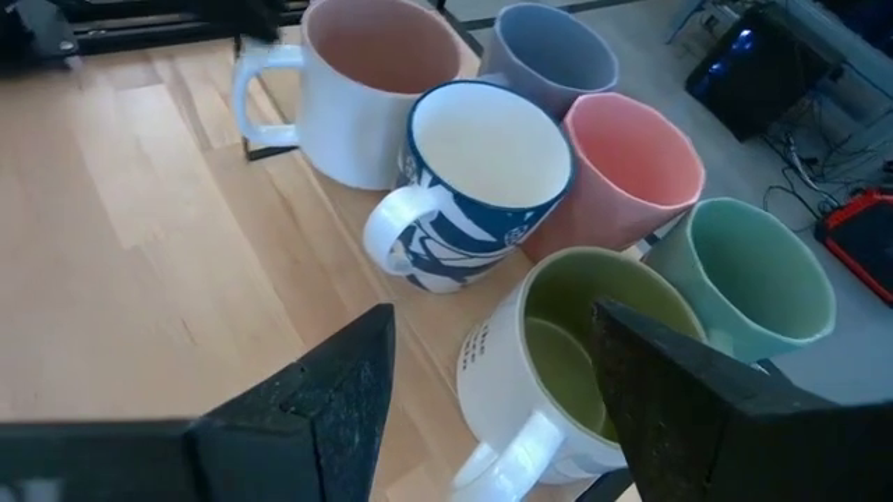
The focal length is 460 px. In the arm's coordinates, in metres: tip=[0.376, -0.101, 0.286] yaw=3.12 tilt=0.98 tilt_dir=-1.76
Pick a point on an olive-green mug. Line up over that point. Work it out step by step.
Olive-green mug: at (579, 354)
Spot straight below the gripper: (365, 488)
Error right in the image ≈ 0.108 m
Error up in the image ≈ 0.058 m
Image right, in the arm's axes = (cos(yaw), sin(yaw)) = (cos(3.12), sin(3.12)) = (-1.000, 0.022)
Image up, in the arm's axes = (-sin(yaw), cos(yaw)) = (-0.022, -1.000)
Move = error right × image right + error up × image up = 0.108 × (-1.000, 0.022) + 0.058 × (-0.022, -1.000) = (-0.109, -0.056) m
Target = tip + move = (0.376, -0.101) + (-0.109, -0.056) = (0.267, -0.157) m
Length of the move = √((-0.109)² + (-0.056)²) = 0.123 m
Lined up to begin with (within 0.02 m)? 0.123 ≥ 0.02, so no
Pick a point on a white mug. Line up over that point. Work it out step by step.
White mug: at (482, 173)
Spot straight below the gripper: (365, 488)
Error right in the image ≈ 0.016 m
Error up in the image ≈ 0.096 m
Image right, in the arm's axes = (cos(yaw), sin(yaw)) = (cos(3.12), sin(3.12)) = (-1.000, 0.022)
Image up, in the arm's axes = (-sin(yaw), cos(yaw)) = (-0.022, -1.000)
Move = error right × image right + error up × image up = 0.016 × (-1.000, 0.022) + 0.096 × (-0.022, -1.000) = (-0.018, -0.096) m
Target = tip + move = (0.376, -0.101) + (-0.018, -0.096) = (0.358, -0.197) m
Length of the move = √((-0.018)² + (-0.096)²) = 0.098 m
Lined up to begin with (within 0.02 m)? 0.098 ≥ 0.02, so no
